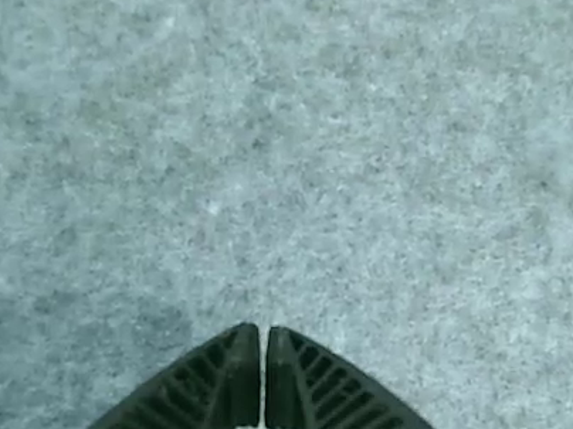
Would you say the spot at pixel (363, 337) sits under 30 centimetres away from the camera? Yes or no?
Yes
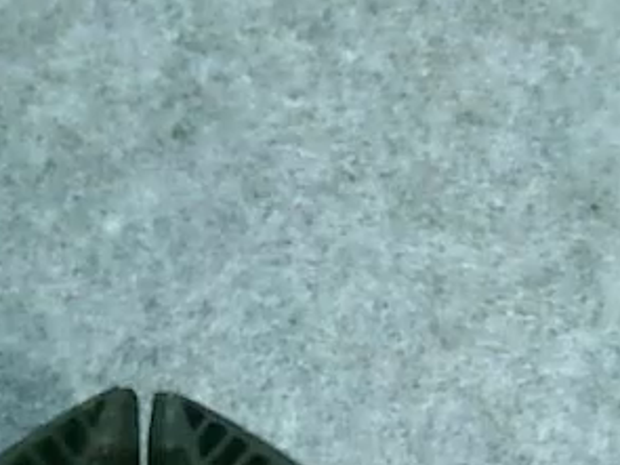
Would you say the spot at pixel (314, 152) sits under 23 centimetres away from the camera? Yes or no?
Yes
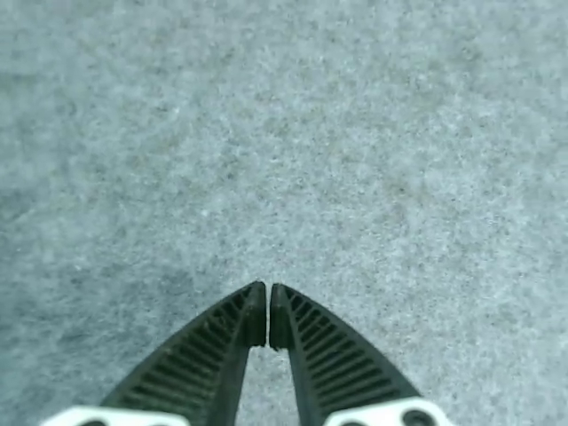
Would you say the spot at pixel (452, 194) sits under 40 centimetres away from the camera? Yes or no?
Yes
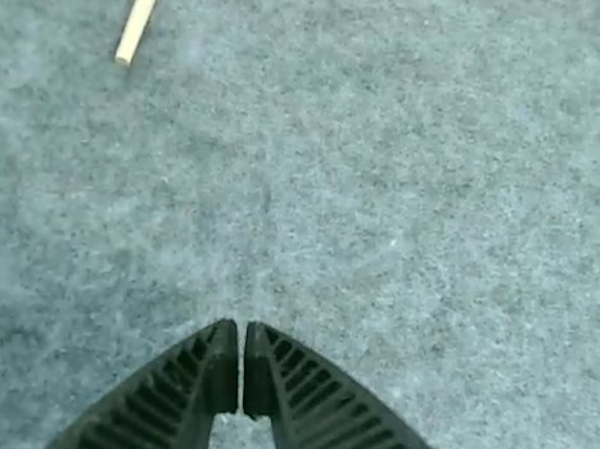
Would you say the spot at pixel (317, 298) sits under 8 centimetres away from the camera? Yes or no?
No
